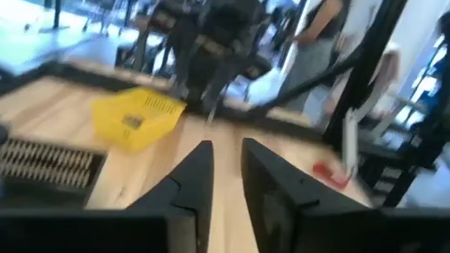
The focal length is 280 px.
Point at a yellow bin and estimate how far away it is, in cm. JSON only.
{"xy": [139, 107], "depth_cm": 59.7}
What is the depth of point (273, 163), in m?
0.082
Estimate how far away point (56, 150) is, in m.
0.358
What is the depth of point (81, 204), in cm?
34.6
